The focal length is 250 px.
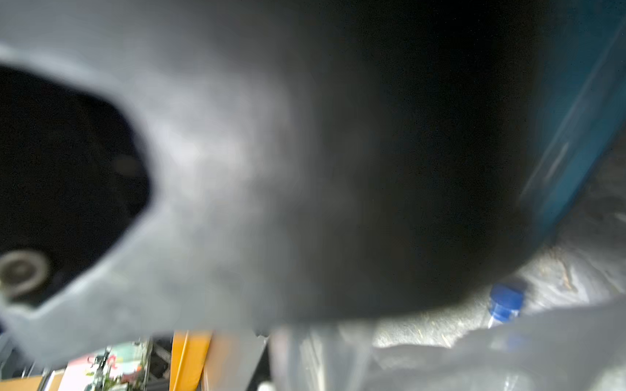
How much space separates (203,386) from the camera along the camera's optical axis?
2.369 feet

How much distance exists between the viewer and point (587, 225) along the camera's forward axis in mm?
136

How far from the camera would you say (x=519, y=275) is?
157 millimetres

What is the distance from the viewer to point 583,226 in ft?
0.45

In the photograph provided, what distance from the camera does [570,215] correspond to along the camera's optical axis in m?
0.14

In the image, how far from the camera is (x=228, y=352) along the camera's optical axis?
580mm

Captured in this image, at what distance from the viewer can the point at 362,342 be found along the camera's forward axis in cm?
22.0

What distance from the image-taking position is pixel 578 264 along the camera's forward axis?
5.39 inches

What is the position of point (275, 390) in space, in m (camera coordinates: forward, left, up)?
(0.198, 0.030, -0.146)

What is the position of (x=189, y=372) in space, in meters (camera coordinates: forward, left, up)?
(0.708, 0.358, -0.476)

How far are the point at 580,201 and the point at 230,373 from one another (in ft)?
2.14

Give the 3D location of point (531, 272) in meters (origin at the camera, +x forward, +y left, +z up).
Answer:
(0.152, -0.134, -0.044)

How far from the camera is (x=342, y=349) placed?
161 millimetres

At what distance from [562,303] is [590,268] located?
2.3cm
